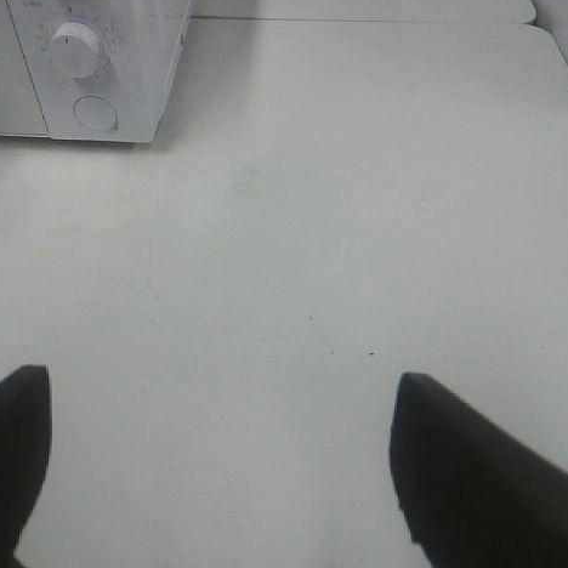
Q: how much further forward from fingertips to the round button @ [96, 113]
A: about 41.8cm
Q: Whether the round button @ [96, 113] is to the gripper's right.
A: no
